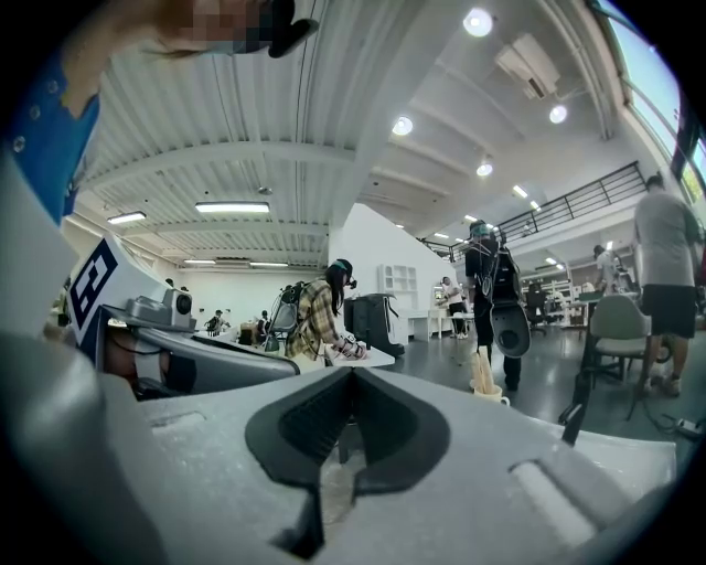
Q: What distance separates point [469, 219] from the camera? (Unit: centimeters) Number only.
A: 727.3
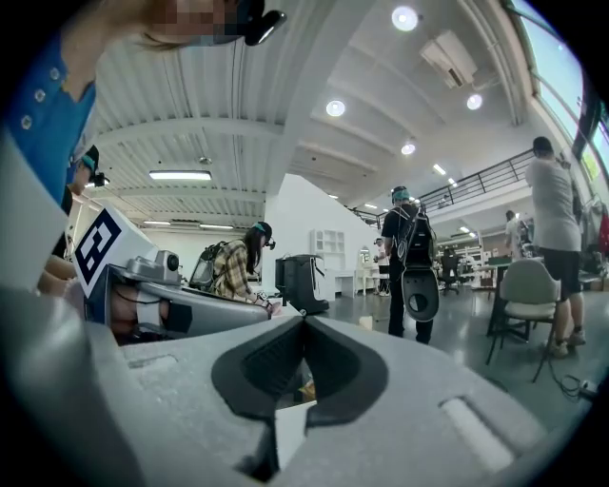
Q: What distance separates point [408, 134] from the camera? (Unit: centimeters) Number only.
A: 445.0
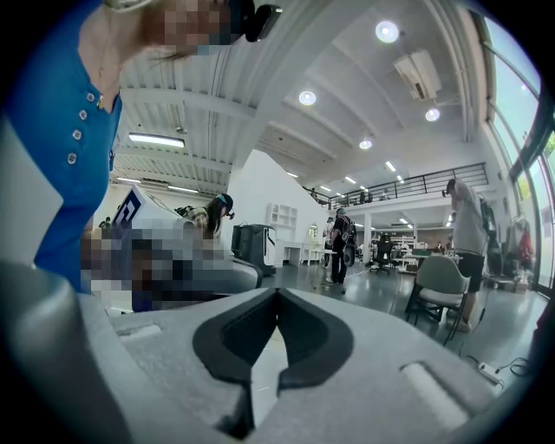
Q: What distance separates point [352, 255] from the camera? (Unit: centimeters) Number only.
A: 229.6
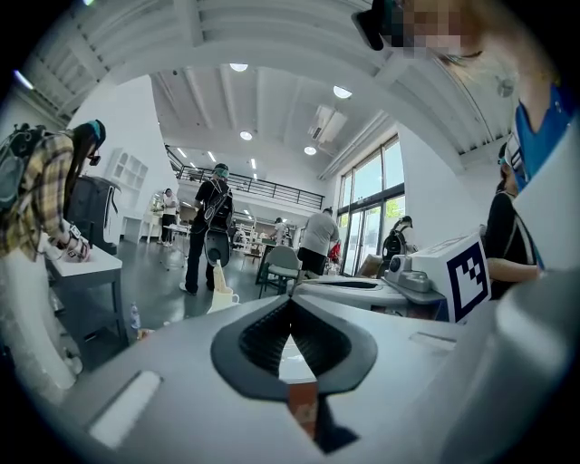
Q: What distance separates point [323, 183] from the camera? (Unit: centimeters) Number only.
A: 728.9
